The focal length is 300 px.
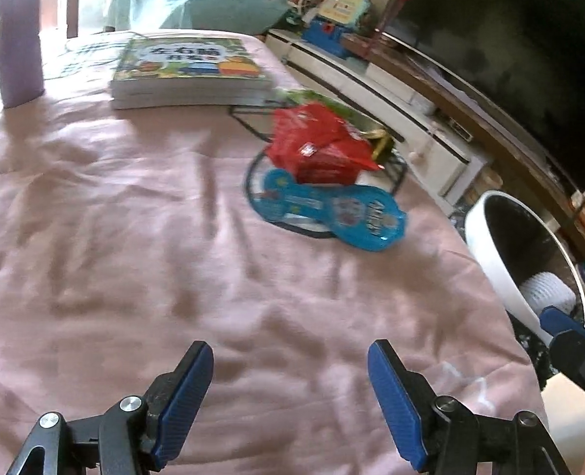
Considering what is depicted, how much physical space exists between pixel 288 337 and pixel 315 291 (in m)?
0.034

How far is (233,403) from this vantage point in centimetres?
11.9

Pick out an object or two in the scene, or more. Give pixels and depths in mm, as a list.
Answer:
- book (189, 68): 262 mm

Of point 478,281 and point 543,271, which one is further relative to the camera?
point 543,271

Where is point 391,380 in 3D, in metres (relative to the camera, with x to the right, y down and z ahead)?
(0.032, 0.045, 0.085)

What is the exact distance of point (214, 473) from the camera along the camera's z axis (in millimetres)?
96

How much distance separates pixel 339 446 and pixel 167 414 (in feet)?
0.304

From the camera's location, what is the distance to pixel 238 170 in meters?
0.219

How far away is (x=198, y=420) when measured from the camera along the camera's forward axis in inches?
4.31

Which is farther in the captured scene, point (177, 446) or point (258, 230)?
point (258, 230)

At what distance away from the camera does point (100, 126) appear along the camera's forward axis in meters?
0.212

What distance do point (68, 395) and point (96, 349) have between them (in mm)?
28

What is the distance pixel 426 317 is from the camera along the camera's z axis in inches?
7.14

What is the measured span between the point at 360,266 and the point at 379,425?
10.1cm

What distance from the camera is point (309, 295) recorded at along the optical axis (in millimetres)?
169

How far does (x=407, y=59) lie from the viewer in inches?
42.39

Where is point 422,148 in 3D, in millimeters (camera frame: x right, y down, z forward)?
(477, -335, 1011)

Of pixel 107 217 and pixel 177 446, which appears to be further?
pixel 107 217
